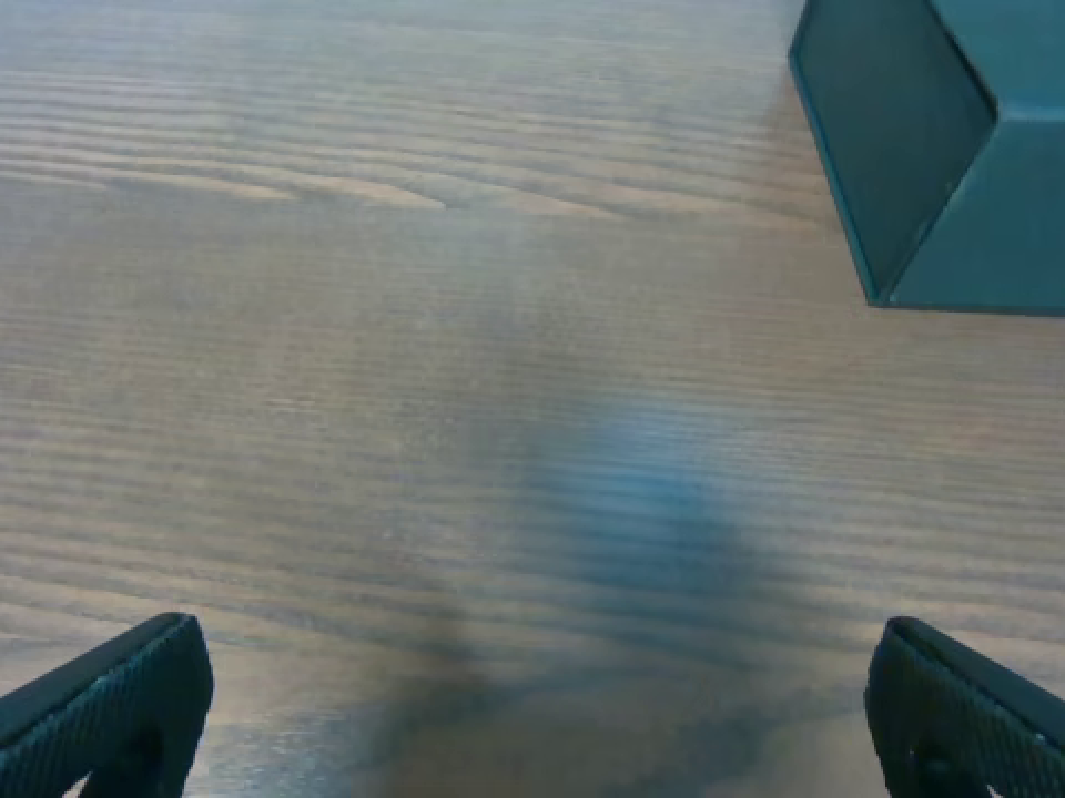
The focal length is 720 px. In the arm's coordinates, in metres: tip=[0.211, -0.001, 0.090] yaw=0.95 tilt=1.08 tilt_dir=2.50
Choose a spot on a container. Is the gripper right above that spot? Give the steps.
Container: at (1061, 154)
Where the gripper would land: (505, 776)
Offset right in the picture ≈ 0.160 m
Offset up in the picture ≈ 0.158 m
Picture right, in the arm's axes = (cos(yaw), sin(yaw)) = (cos(0.95), sin(0.95)) = (0.582, 0.813)
Picture up, in the arm's axes = (-sin(yaw), cos(yaw)) = (-0.813, 0.582)
Move = offset right × picture right + offset up × picture up = 0.160 × (0.582, 0.813) + 0.158 × (-0.813, 0.582) = (-0.035, 0.222) m
Target = tip + move = (0.211, -0.001) + (-0.035, 0.222) = (0.176, 0.221) m
Distance to move = √((-0.035)² + 0.222²) = 0.225 m
Lined up (within 0.02 m)? 0.225 ≥ 0.02, so no
